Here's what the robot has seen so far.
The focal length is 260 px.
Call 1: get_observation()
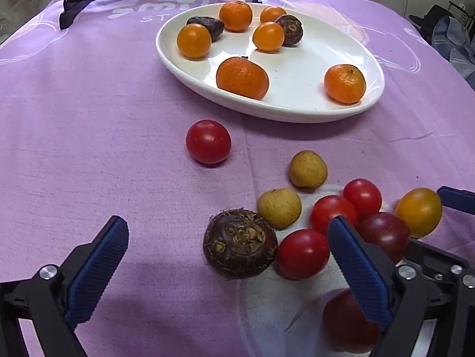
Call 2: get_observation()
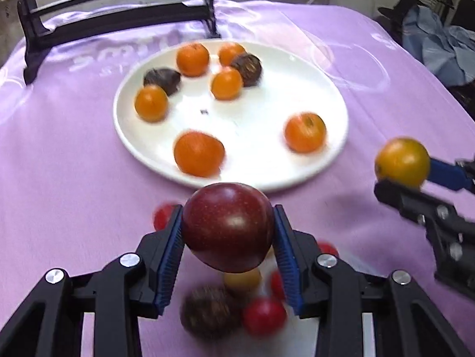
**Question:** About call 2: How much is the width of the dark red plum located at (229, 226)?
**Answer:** 36 millimeters

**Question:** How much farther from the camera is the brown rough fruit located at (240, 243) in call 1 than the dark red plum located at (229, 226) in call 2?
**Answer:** 41 millimeters

